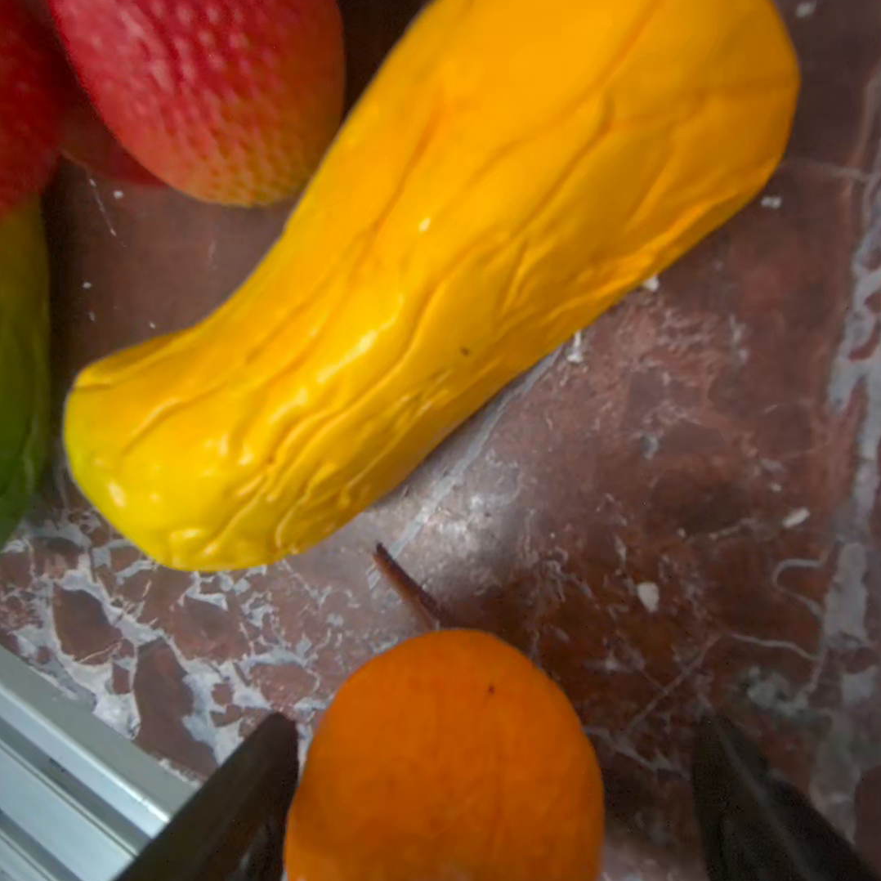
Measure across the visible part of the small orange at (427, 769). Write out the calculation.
Real span: about 4.3 cm
Endpoints: (304, 769), (600, 769)
Span in the image = 600 - 304 = 296 px
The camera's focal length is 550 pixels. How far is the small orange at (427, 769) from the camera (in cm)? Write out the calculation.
Depth = focal length * real span / span in the image = 550 * 4.3 / 296 = 8.0 cm
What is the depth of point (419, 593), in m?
0.116
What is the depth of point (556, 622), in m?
0.107
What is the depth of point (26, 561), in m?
0.158
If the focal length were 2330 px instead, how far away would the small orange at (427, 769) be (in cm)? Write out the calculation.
Depth = focal length * real span / span in the image = 2330 * 4.3 / 296 = 33.8 cm
